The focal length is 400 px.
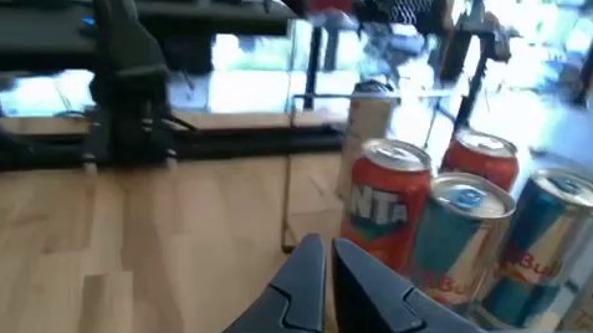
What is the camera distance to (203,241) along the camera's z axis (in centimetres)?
45.7

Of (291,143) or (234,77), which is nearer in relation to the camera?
(291,143)

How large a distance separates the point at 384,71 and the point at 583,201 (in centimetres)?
355.6

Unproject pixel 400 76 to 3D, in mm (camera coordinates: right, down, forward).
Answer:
(941, -808, 3676)

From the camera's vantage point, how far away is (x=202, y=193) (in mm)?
544

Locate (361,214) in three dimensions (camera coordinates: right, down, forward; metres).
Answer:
(0.051, 0.038, 0.319)

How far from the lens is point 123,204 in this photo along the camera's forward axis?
1.647ft

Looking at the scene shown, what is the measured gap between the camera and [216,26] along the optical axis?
95.5 cm

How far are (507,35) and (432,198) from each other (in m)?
2.987

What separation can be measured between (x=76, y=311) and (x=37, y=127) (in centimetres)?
41.4

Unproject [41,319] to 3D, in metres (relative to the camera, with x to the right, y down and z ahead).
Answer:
(-0.220, 0.133, 0.342)

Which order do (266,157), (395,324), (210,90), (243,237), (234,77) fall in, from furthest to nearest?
(234,77), (210,90), (266,157), (243,237), (395,324)

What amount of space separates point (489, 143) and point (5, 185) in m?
0.562

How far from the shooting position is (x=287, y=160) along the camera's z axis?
2.028 feet

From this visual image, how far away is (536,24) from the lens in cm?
444.0

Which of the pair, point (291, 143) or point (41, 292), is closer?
point (41, 292)

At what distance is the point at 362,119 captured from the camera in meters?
0.505

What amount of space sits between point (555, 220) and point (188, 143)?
1.637ft

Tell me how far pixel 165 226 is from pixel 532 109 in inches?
165.05

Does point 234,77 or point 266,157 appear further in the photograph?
point 234,77

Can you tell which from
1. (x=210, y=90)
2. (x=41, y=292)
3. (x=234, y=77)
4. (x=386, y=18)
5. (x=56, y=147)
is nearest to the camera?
(x=41, y=292)

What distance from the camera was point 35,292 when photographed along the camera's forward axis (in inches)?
14.45

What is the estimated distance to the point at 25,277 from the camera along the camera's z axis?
0.381 meters
